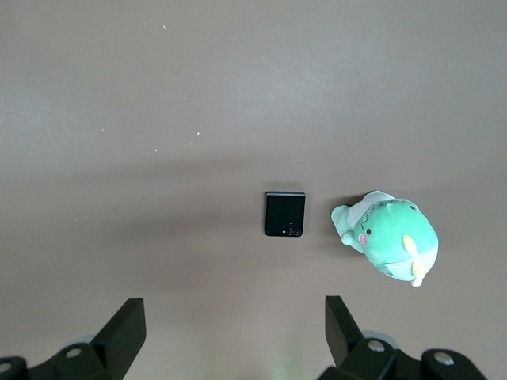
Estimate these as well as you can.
Project the fingertip-to-black phone vector onto the approach axis: how long is it?
Answer:
0.397 m.
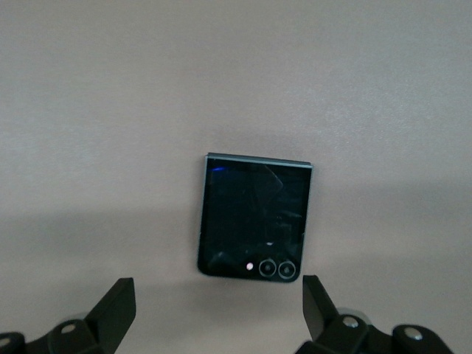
Project the fingertip-to-black phone vector onto the approach axis: how long is it?
Answer:
0.025 m.
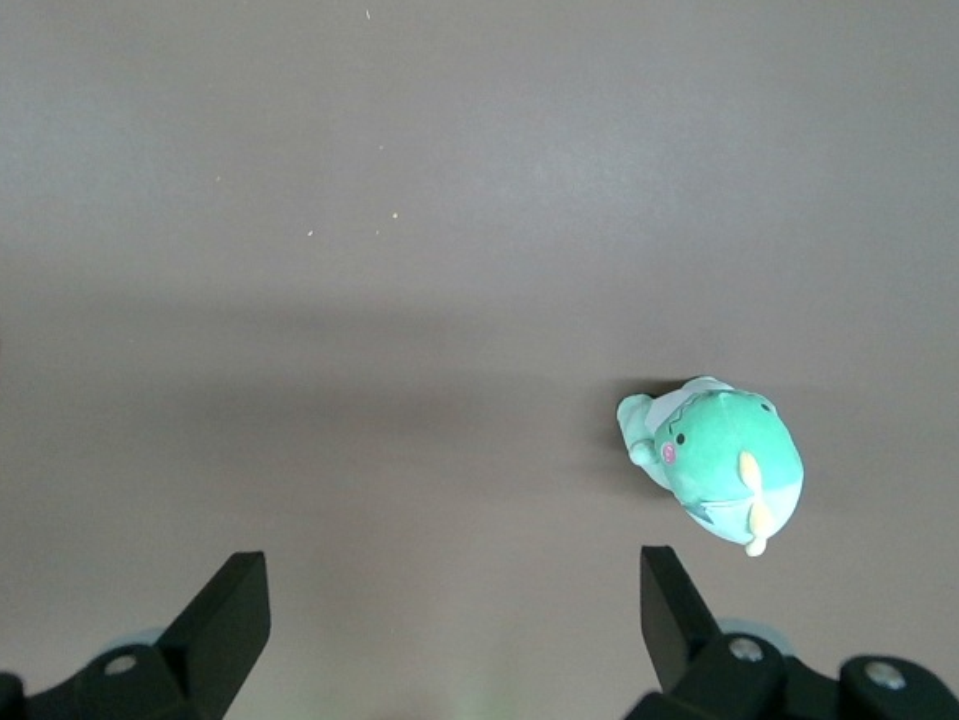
Project the fingertip-to-green plush toy vector onto the approach axis: how long is it?
Answer:
0.280 m.
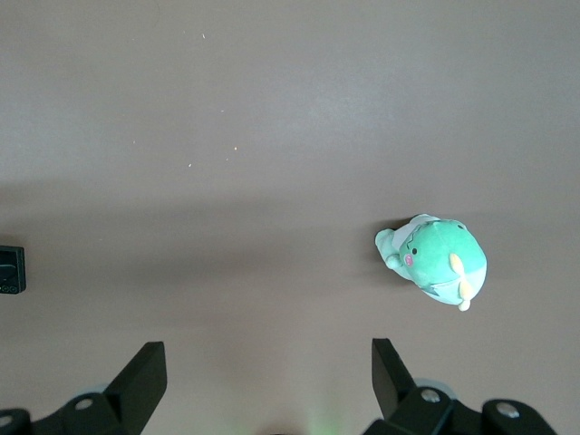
Project the fingertip-to-green plush toy vector onto the approach axis: how long is it?
Answer:
0.273 m.
